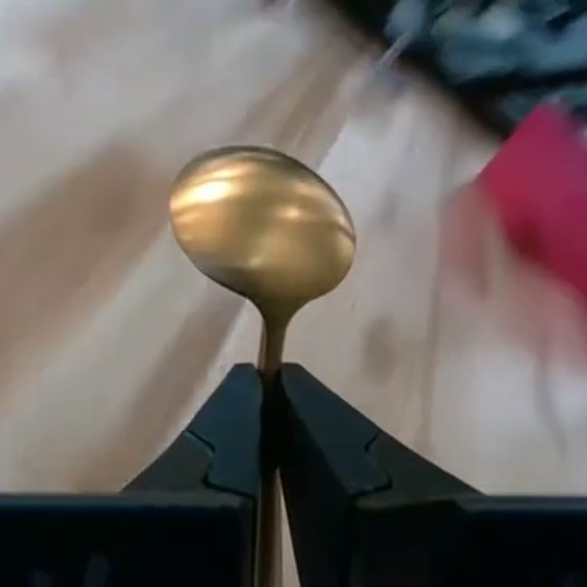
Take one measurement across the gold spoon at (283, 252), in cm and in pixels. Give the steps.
Real span ≈ 2.7 cm
Edges: (221, 286), (349, 217)
Apparent span = √((349 − 221)² + (286 − 217)²) = 145 px
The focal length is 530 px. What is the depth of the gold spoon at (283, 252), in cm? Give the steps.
Distance = focal length × real span / apparent span = 530 × 2.7 / 145 = 9.9 cm
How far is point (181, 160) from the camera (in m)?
0.24
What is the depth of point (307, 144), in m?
0.32
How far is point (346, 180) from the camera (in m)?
0.32
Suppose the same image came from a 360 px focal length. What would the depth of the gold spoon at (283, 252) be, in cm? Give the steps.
Distance = focal length × real span / apparent span = 360 × 2.7 / 145 = 6.7 cm
